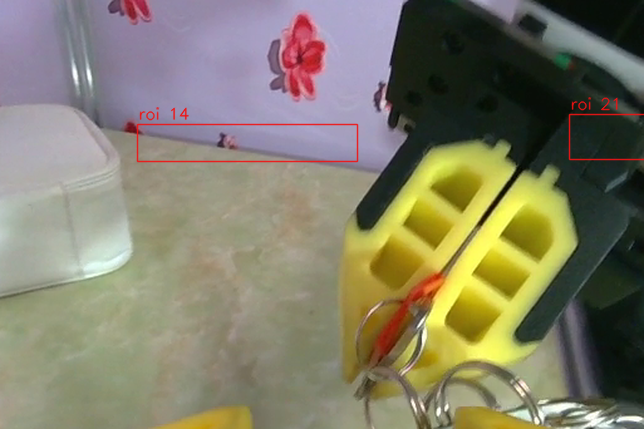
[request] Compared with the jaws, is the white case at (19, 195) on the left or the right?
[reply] Pretty sure it's left.
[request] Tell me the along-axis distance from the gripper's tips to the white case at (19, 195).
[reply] About 26.0 cm along the axis.
